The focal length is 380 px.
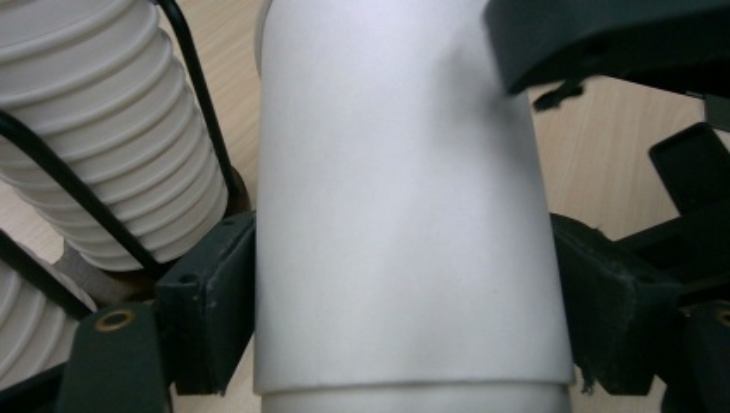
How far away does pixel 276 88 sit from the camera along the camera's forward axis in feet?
0.268

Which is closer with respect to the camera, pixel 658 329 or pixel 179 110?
pixel 658 329

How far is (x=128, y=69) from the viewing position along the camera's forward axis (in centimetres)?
13.6

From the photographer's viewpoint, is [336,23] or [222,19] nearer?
[336,23]

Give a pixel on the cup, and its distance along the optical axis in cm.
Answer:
(405, 214), 6.5 cm

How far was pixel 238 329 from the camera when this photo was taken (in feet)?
0.260

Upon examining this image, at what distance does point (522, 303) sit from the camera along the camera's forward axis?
6.3 cm

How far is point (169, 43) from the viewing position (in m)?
0.161

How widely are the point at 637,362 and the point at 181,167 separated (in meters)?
0.179

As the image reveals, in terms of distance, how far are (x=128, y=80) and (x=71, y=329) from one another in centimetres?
11.1

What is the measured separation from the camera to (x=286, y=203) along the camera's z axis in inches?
2.91

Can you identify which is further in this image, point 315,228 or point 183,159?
point 183,159

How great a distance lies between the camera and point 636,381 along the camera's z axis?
6.5 cm

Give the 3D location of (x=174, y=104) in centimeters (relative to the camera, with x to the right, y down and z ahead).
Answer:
(-8.3, -4.5, 16.1)

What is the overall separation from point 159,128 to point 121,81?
0.024m

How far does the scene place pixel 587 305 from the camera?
0.070 meters

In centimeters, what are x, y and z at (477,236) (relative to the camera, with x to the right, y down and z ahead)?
(1.9, 0.5, 6.4)
